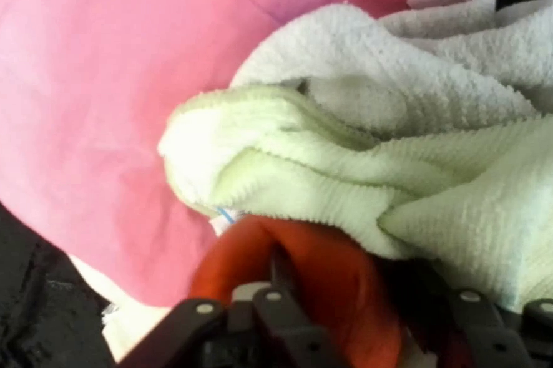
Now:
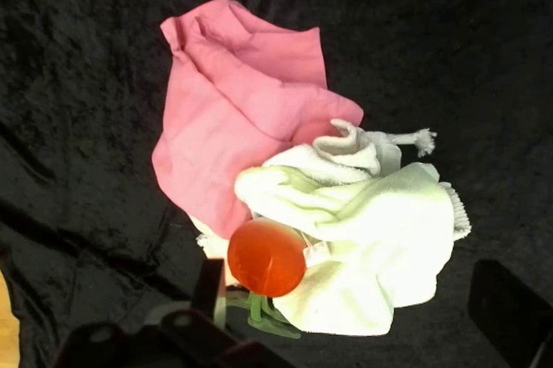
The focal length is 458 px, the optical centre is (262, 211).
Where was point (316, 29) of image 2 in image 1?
out of view
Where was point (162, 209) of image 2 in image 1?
[30, 250]
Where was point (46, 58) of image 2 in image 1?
out of view
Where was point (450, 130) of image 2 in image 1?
out of view
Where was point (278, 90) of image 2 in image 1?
out of view
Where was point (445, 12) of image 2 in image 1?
out of view
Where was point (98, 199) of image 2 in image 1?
out of view
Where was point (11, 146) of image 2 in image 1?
out of view
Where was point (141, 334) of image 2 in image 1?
on the gripper
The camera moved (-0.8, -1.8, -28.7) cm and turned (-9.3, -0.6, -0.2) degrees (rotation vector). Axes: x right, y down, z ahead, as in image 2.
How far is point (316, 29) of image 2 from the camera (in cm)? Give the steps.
In image 1: out of view, so can't triangulate
Estimated depth ≈ 45.5 cm
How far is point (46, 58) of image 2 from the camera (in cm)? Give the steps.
In image 1: out of view, so can't triangulate
Estimated depth ≈ 50.7 cm
